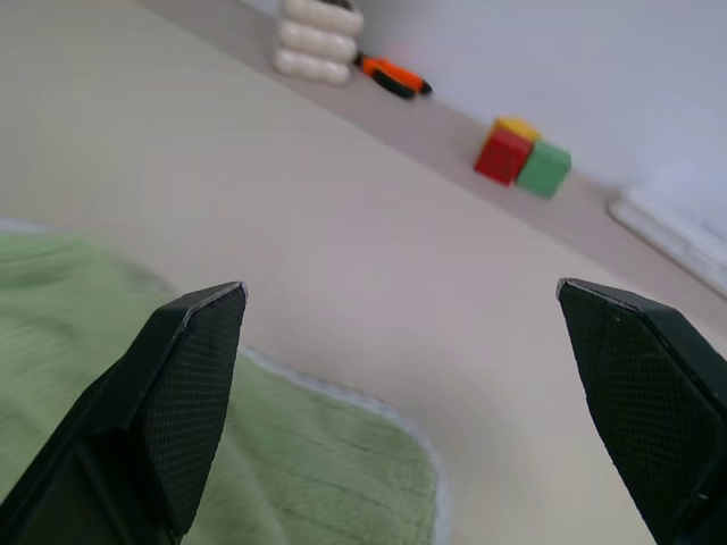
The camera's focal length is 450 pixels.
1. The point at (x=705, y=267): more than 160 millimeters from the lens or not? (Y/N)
Y
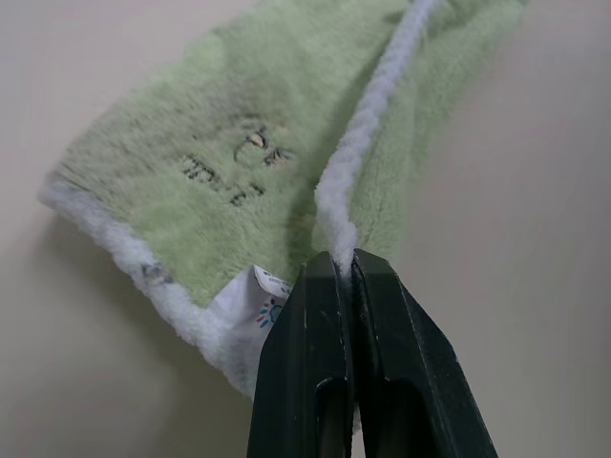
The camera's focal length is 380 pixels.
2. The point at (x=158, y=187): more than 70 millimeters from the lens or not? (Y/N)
Y
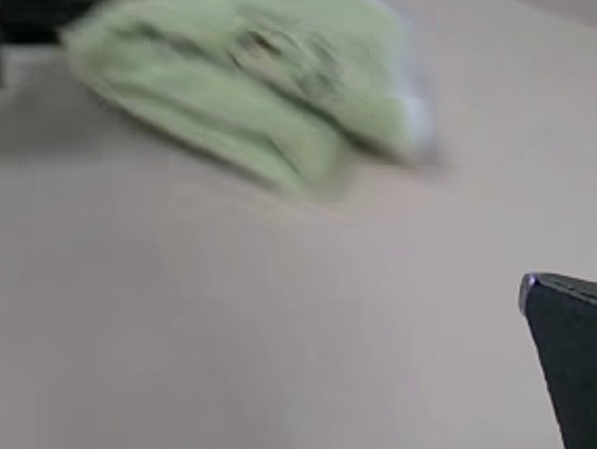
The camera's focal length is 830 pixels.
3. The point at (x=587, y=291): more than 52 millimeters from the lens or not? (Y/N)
Y
